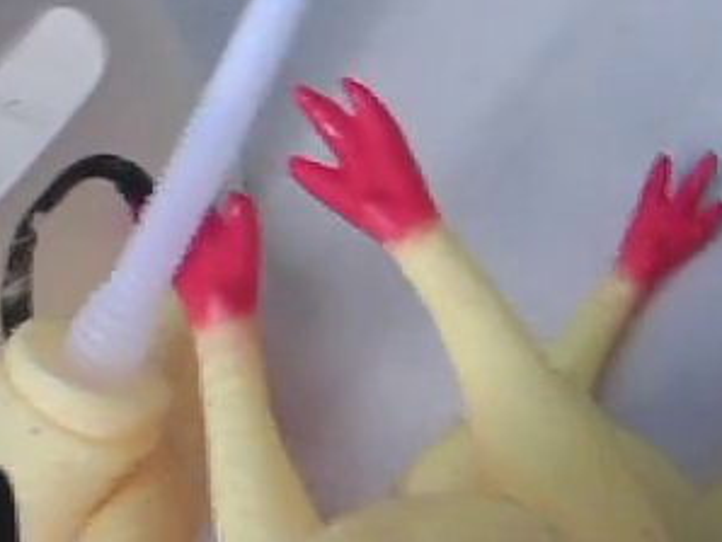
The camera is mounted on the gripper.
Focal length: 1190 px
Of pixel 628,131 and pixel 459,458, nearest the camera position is pixel 459,458.
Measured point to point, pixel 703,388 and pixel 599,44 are 6 in apart.
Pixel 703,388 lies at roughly 13 in from the camera.
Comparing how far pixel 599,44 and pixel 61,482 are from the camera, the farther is pixel 599,44.
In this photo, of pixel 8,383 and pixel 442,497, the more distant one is pixel 8,383.
